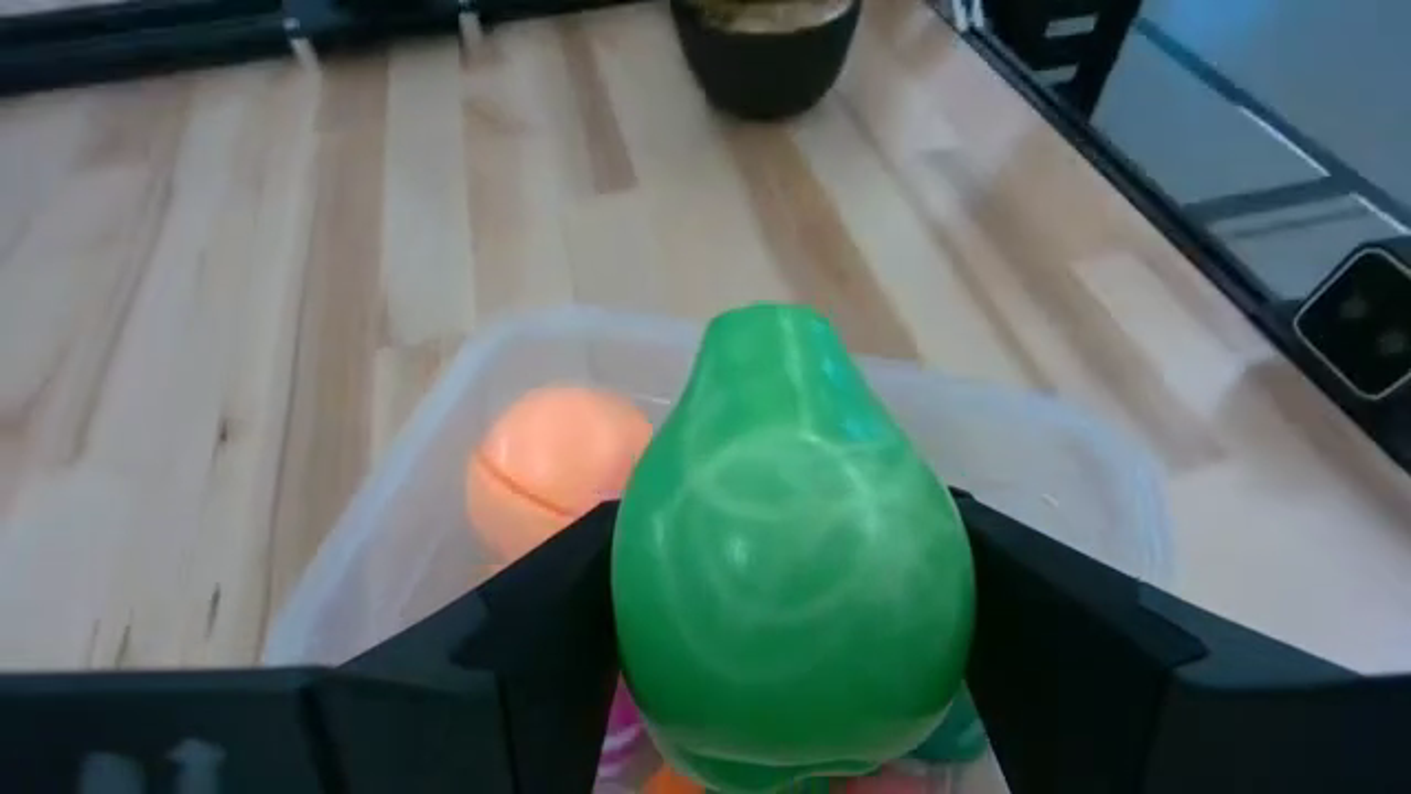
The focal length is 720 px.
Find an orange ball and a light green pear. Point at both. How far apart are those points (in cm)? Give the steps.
Orange ball: at (552, 451), depth ≈ 17.3 cm
Light green pear: at (788, 576), depth ≈ 6.9 cm
Gap across the image ≈ 4.6 cm
Depth gap = 17.3 − 6.9 = 10.4 cm
Distance = √(gap across the image² + depth gap²) = √(4.6² + 10.4²) = 11.4 cm
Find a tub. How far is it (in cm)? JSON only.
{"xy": [1054, 451], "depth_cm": 26.4}
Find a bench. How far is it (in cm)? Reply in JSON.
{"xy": [221, 331], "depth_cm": 31.6}
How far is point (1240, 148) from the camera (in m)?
1.82
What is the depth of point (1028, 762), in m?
0.08
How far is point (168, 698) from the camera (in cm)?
3.5
